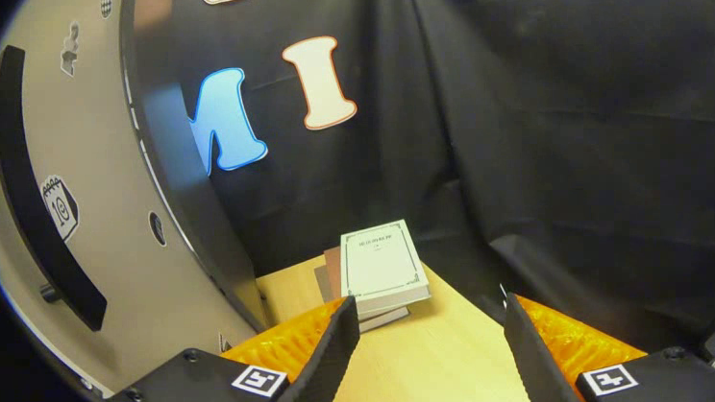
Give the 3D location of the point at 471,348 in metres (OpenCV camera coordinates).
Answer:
(0.198, 0.331, 0.501)

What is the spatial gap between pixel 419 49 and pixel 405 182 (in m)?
0.47

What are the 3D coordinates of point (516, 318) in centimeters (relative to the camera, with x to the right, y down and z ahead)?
(6.6, 6.1, 11.4)

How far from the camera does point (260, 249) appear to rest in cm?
87.8

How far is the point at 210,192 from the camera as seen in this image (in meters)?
0.61

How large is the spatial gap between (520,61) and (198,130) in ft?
2.76

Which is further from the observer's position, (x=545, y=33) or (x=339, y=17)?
(x=339, y=17)

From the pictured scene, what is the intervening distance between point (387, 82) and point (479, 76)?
27.0cm

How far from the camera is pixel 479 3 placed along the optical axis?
2.003ft

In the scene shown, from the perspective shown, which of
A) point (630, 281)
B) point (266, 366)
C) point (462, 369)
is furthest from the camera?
point (630, 281)

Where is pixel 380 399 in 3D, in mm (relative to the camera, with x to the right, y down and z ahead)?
(12, 427, 467)

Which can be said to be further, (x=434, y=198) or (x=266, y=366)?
(x=434, y=198)

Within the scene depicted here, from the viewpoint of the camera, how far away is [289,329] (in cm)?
11.9

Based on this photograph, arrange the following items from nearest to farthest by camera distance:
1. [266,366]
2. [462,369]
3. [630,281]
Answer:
[266,366] → [462,369] → [630,281]

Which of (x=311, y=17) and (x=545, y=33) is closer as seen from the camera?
(x=545, y=33)

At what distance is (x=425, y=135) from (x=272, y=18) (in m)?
0.61

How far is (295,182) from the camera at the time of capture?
85.9cm

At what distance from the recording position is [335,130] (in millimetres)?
867

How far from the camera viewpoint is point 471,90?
0.76 m

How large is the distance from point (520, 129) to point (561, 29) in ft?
1.06

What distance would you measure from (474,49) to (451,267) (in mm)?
814

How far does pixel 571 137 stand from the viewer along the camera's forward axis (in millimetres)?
588

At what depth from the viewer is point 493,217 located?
0.87 meters
